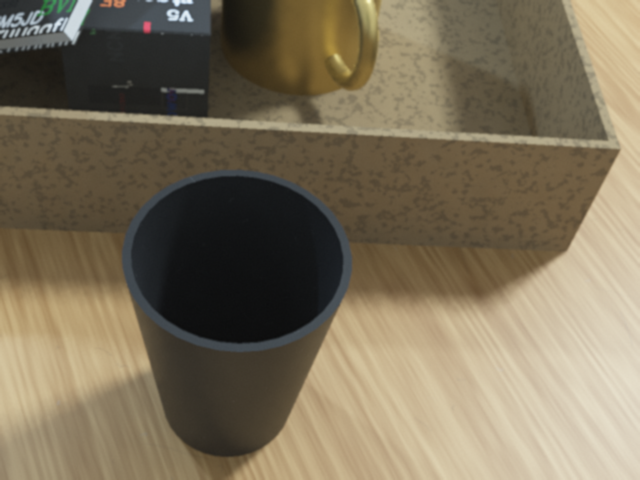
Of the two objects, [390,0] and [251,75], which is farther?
[390,0]

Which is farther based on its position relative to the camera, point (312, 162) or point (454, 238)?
point (454, 238)

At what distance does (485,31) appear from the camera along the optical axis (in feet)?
1.87

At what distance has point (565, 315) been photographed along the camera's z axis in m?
0.44

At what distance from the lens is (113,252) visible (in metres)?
0.43

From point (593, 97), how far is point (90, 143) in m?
0.23

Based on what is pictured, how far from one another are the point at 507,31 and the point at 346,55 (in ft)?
0.40

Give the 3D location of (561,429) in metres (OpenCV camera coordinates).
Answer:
(0.106, 0.083, 0.401)

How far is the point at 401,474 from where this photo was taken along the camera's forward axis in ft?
1.24

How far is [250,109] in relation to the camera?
0.50 m

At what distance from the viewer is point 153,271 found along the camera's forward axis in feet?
1.11

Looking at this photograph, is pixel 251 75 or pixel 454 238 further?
pixel 251 75

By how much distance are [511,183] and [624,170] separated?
0.389ft

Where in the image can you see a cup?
(236, 291)

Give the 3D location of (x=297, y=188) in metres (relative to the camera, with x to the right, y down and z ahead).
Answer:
(-0.008, -0.019, 0.336)

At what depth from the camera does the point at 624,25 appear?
595 millimetres

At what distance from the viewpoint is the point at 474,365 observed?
1.368ft

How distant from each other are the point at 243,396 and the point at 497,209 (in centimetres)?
17.6
